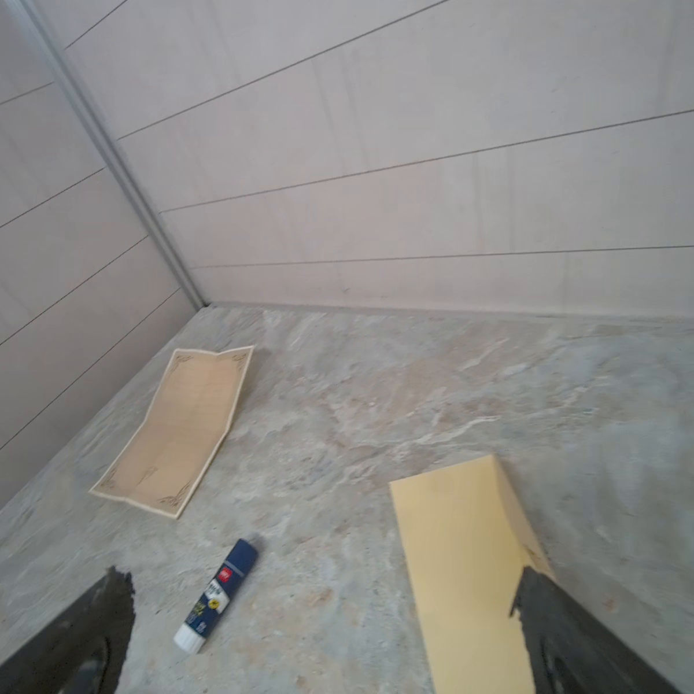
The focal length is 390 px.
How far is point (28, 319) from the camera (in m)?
0.680
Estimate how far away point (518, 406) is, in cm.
42.2
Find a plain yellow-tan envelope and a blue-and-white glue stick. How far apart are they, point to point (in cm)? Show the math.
Plain yellow-tan envelope: at (467, 536), depth ≈ 34.8 cm
Blue-and-white glue stick: at (221, 591), depth ≈ 36.9 cm
Offset across the image ≈ 23.2 cm
Depth offset = 36.9 - 34.8 = 2.1 cm
Straight-line distance = √(offset across the image² + depth offset²) = √(23.2² + 2.1²) = 23.3 cm
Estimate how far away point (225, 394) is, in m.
0.594
